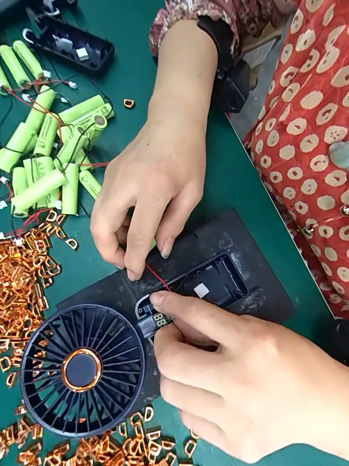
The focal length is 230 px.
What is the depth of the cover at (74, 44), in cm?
27.9
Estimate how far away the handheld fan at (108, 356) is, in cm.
19.7
